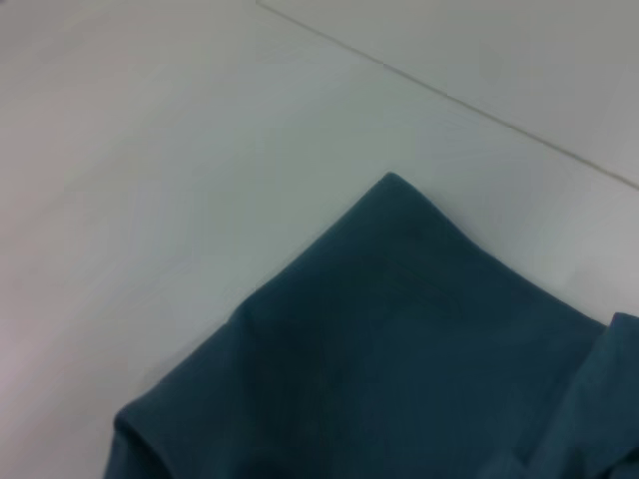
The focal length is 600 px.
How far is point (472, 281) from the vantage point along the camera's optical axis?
0.36 metres

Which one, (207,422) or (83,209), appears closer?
(207,422)

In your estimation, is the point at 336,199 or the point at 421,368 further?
the point at 336,199

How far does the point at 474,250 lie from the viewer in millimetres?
374

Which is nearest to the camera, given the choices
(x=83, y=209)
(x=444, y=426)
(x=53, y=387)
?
(x=444, y=426)

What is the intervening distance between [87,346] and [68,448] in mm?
64

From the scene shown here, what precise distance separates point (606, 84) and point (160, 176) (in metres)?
0.33

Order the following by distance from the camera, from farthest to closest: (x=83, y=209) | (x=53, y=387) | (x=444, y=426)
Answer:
(x=83, y=209) > (x=53, y=387) > (x=444, y=426)

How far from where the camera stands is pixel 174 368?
1.169 ft

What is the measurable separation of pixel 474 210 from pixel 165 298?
21.0 cm

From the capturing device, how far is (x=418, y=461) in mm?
310

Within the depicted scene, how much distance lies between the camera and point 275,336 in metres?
0.36

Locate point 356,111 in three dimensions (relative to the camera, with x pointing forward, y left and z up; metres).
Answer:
(0.461, -0.024, 0.099)

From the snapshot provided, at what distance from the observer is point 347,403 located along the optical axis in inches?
13.14

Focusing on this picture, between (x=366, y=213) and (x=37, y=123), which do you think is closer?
(x=366, y=213)

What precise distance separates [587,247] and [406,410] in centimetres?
14.7

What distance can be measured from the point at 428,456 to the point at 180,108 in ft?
1.11

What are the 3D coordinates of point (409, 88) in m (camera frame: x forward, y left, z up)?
(0.463, -0.065, 0.117)

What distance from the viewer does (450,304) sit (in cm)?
35.6

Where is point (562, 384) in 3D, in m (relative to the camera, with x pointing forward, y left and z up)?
(0.319, -0.124, -0.075)

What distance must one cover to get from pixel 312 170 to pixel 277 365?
0.498ft

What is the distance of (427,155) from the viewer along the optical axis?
42.4 cm

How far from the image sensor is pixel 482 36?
0.48m
